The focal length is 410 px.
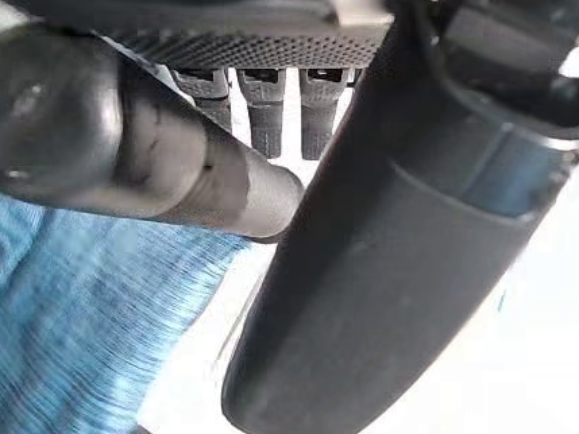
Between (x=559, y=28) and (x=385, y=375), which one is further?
(x=385, y=375)

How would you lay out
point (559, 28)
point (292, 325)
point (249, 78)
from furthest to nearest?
point (249, 78) → point (292, 325) → point (559, 28)

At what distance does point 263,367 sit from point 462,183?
0.053 metres

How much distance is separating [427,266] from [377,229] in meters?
0.011

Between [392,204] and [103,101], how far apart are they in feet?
0.215

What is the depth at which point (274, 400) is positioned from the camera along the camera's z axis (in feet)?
0.286

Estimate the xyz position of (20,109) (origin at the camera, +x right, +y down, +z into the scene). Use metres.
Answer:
(-0.056, -0.022, 0.085)

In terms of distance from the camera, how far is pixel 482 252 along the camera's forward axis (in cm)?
6.7

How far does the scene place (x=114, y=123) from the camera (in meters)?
0.091

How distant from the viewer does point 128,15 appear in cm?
6.0

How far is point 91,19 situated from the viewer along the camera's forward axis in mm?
63

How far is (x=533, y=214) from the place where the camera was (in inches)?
2.48

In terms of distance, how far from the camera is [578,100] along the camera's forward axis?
59 mm

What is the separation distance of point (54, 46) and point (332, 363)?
0.286ft

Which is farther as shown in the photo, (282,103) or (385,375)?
(282,103)

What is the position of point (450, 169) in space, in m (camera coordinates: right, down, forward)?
(0.024, -0.007, 0.061)

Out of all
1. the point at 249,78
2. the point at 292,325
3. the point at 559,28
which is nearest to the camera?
the point at 559,28

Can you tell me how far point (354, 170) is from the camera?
0.227ft

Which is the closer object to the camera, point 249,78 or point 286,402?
point 286,402

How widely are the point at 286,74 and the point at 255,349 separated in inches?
3.71

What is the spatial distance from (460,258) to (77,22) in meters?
0.073

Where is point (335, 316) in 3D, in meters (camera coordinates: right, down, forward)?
(0.009, 0.018, 0.077)

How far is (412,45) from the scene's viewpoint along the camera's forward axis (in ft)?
0.198
